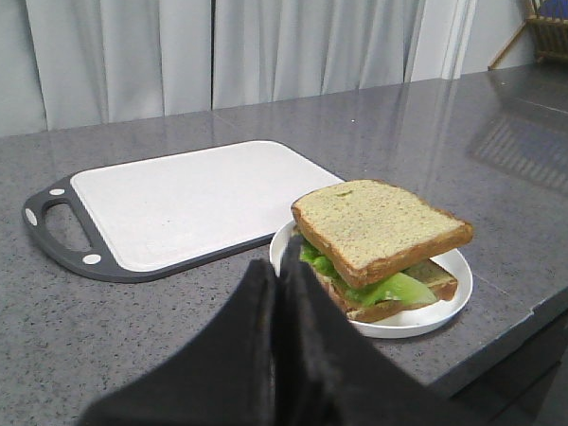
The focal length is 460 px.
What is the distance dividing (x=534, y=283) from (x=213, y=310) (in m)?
0.30

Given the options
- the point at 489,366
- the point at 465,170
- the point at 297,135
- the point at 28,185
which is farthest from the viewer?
the point at 297,135

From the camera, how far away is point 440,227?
38.1 centimetres

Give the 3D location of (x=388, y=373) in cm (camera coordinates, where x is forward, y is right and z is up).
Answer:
(7.3, 1.6, -2.4)

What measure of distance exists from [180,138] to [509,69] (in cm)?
109.0

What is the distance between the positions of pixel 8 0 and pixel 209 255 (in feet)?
1.51

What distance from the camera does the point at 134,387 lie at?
6.3cm

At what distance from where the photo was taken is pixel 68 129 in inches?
28.30

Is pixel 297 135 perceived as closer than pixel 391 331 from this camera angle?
No

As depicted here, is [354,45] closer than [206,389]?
No

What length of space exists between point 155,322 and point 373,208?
0.681 feet

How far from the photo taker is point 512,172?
2.230ft

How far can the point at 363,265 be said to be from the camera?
34.8 cm

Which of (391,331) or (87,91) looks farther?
(87,91)

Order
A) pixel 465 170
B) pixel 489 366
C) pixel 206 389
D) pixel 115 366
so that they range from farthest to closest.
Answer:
pixel 465 170 > pixel 489 366 > pixel 115 366 > pixel 206 389

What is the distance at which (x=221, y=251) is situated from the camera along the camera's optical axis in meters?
0.45

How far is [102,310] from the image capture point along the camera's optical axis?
38.0 cm

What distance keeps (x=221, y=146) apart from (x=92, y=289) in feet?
1.15

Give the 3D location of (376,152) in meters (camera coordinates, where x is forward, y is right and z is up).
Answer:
(0.715, 0.143, 0.093)

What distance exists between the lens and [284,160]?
0.65m

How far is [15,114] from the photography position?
0.67 meters

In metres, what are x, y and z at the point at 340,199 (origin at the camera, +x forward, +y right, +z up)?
(0.443, 0.054, 0.013)

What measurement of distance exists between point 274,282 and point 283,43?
830 mm
